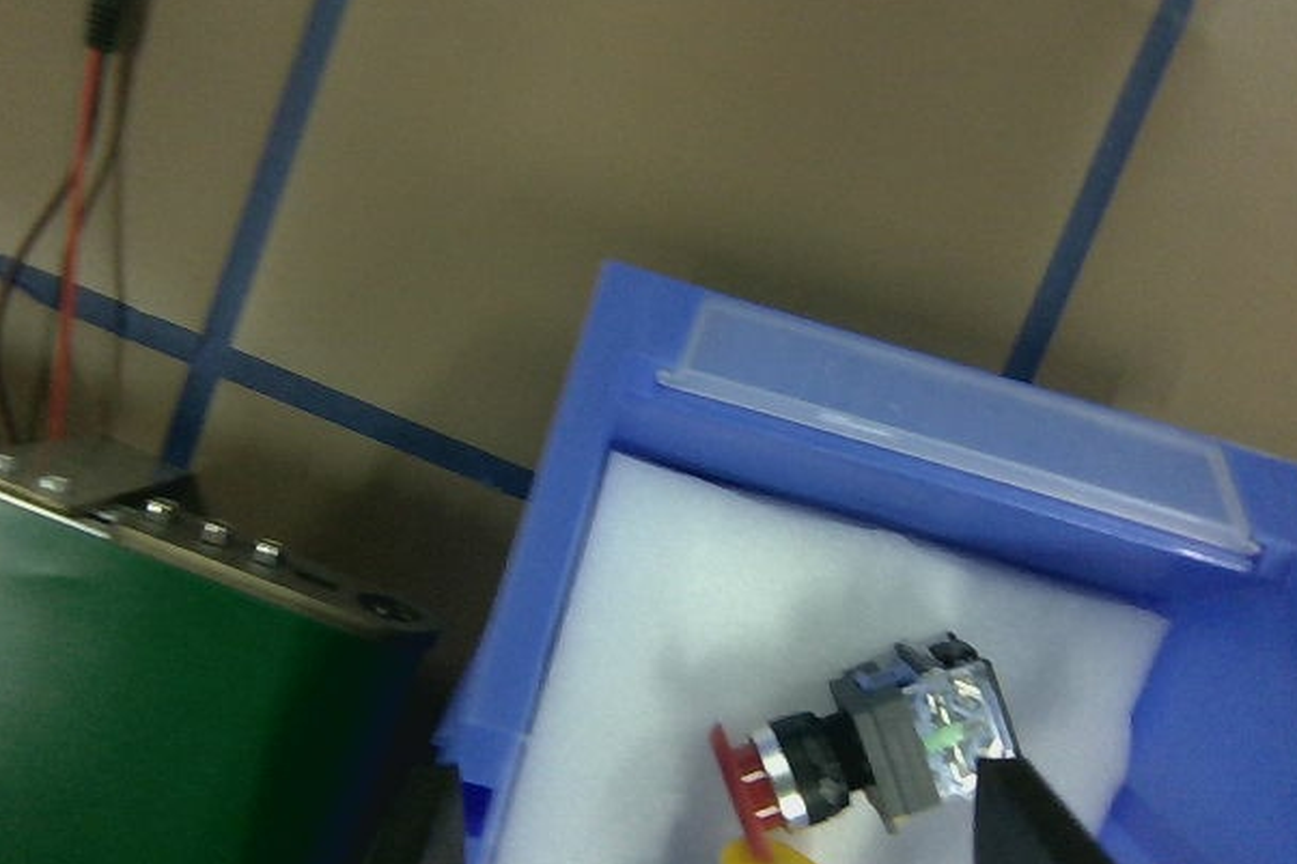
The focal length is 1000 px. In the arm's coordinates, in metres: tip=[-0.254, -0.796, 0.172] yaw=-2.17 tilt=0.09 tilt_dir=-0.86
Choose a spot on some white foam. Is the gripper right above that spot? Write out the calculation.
White foam: pixel (718, 606)
Going straight down, the gripper lands at: (672, 623)
Error right in the image: about 0.012 m
Error up in the image: about 0.005 m
Image right, in the arm's axes = (cos(yaw), sin(yaw)) = (cos(-2.17), sin(-2.17)) = (-0.564, -0.826)
Image up, in the arm's axes = (-sin(yaw), cos(yaw)) = (0.826, -0.564)
Move = error right * image right + error up * image up = 0.012 * (-0.564, -0.826) + 0.005 * (0.826, -0.564) = (-0.003, -0.013) m
Goal = tip + move = (-0.254, -0.796) + (-0.003, -0.013) = (-0.257, -0.809) m
Length of the move = sqrt((-0.003)^2 + (-0.013)^2) = 0.013 m
Lined up (within 0.02 m)? 0.013 < 0.02, so yes
